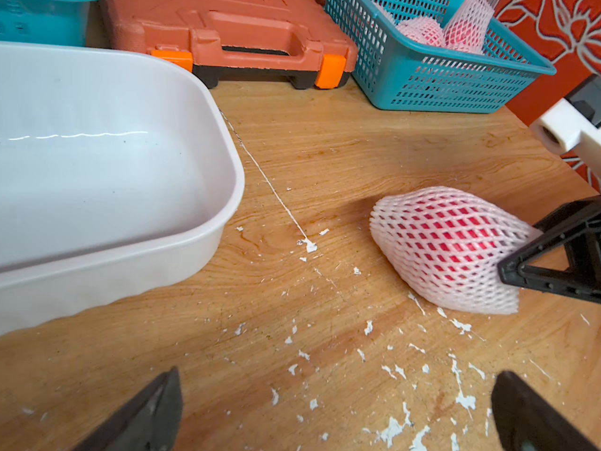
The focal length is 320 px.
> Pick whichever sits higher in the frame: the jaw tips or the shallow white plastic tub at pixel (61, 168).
The shallow white plastic tub at pixel (61, 168) is higher in the frame.
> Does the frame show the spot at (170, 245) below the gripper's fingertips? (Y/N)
N.
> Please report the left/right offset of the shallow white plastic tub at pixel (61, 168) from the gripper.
Roughly 19.7 cm left for the shallow white plastic tub at pixel (61, 168).
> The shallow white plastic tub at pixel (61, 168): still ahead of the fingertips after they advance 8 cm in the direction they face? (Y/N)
Y
